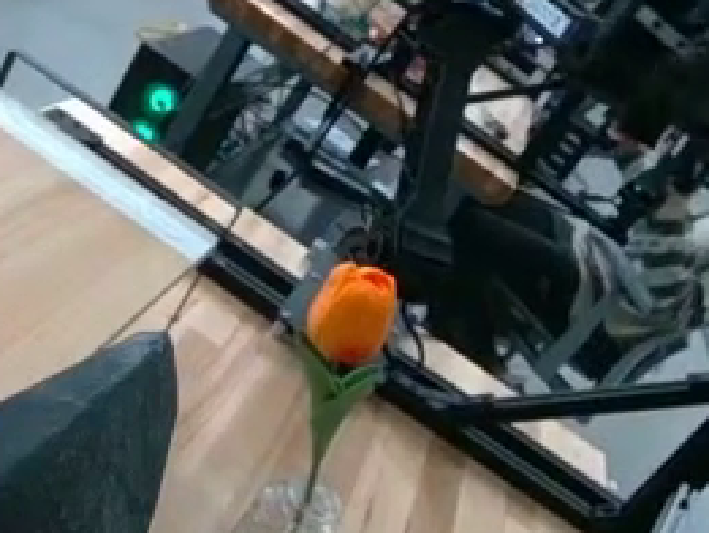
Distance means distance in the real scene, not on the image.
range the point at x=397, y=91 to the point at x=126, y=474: 180 centimeters
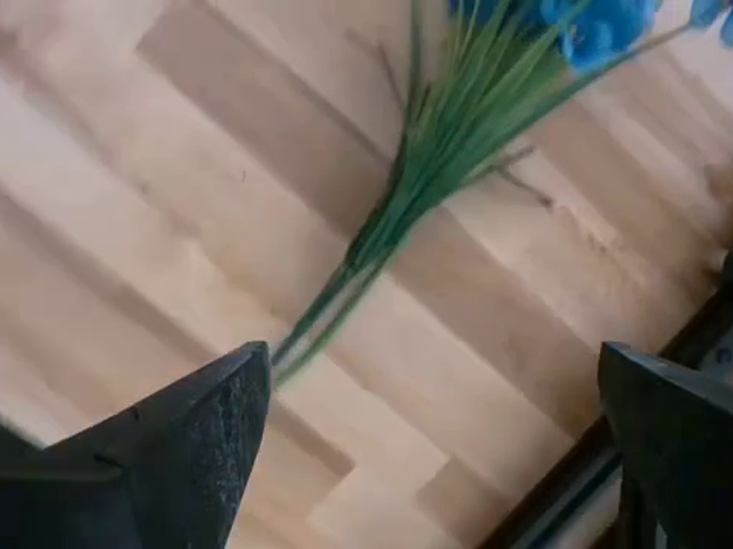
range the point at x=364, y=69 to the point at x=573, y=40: 10 centimeters
